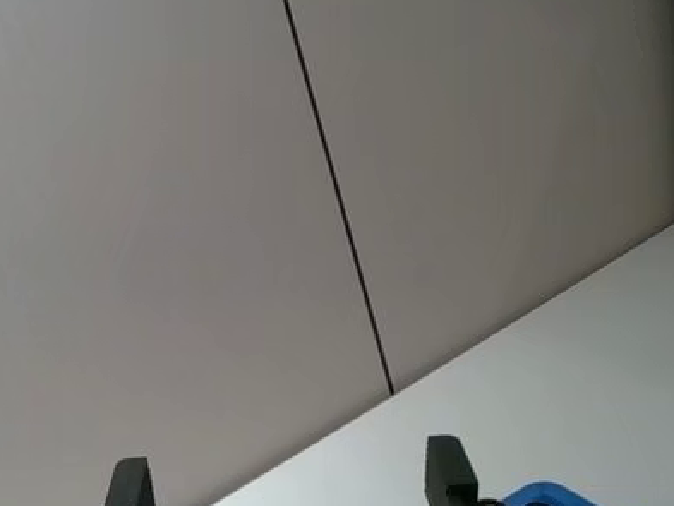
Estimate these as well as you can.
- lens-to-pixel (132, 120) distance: 46cm
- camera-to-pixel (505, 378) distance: 60cm
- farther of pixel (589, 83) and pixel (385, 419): pixel (589, 83)
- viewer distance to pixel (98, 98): 44cm
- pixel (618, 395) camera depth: 55cm
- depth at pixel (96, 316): 46cm
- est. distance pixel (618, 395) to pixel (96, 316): 40cm
